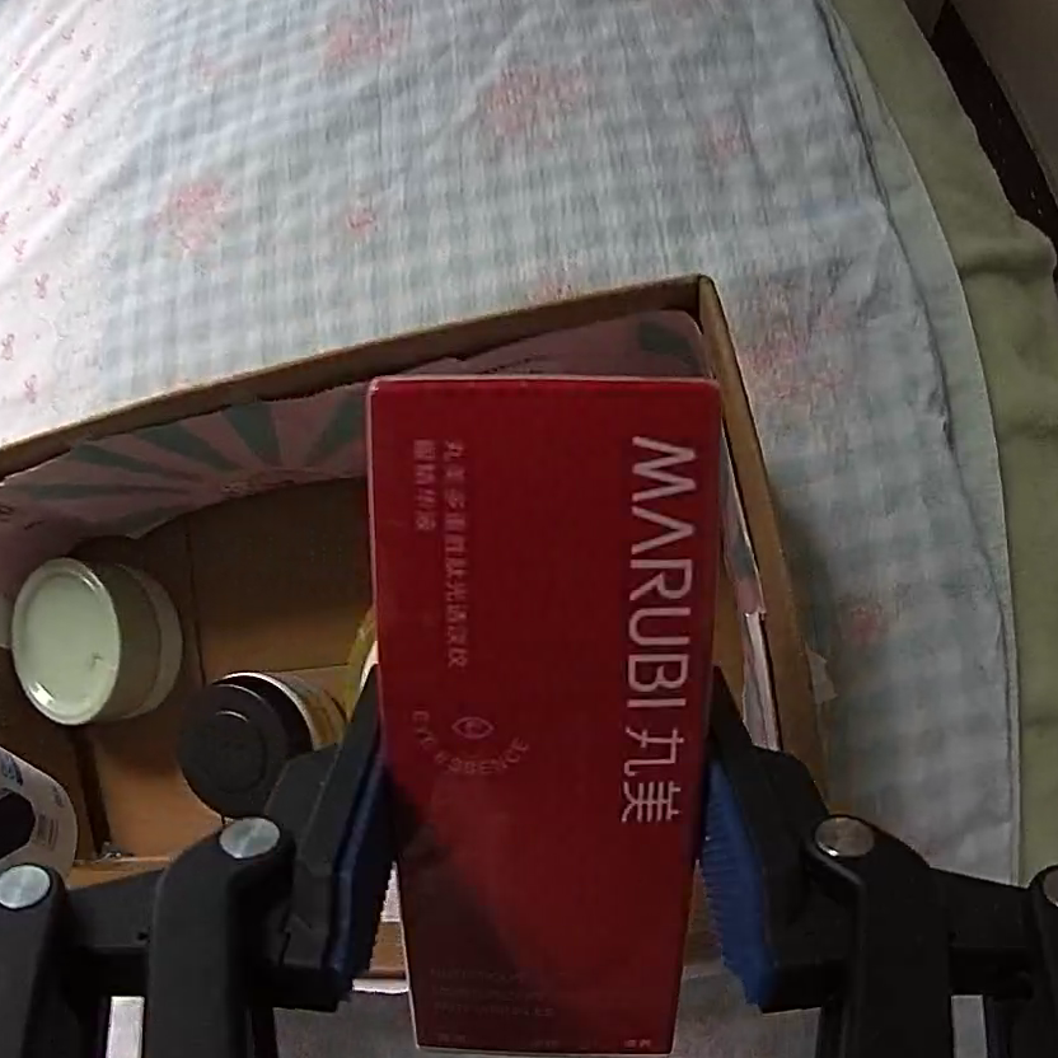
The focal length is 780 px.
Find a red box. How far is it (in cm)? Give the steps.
Location: (541, 515)
Opposite edges: (383, 715), (705, 715)
Span in the image = 705 - 383 = 322 px
True span: about 3.9 cm
Depth = focal length * true span / span in the image = 780 * 3.9 / 322 = 9.4 cm
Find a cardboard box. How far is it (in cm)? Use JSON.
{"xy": [266, 574], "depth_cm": 30.5}
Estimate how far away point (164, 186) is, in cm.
35.3
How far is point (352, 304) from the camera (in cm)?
32.0
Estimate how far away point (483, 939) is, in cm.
9.4
